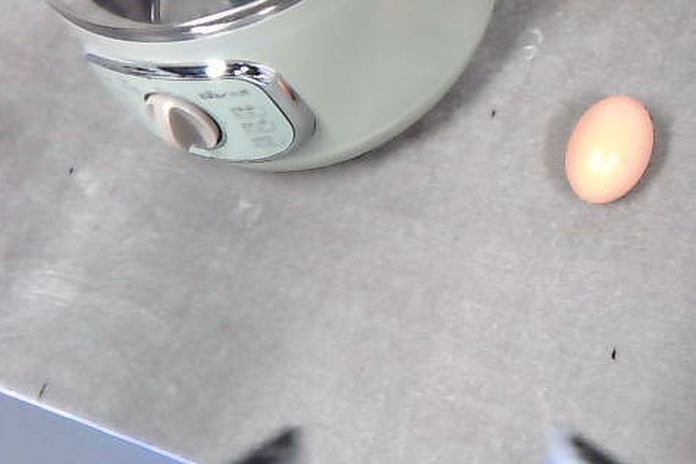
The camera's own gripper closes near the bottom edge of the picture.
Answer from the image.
**Homework: in the wrist camera image, how far above or below the gripper axis is the egg in inches?**
From the hand camera's perspective, the egg is offset from the gripper centerline by 1.3 in up.

**Alignment to the lid, two components please: lateral and vertical. In inches, please.**
The alignment correction needed for the lid in the gripper's own frame is 6.3 in to the left and 3.7 in up.

**How far to the side of the end effector does the egg lie in inches?**
Seen from the wrist camera, the egg is offset from the fingertips by 3.7 in to the right.

**How far forward is the egg, measured from the fingertips along where the gripper points in inches?**
The fingertips would draw level with the egg after a forward move of 9.2 in.

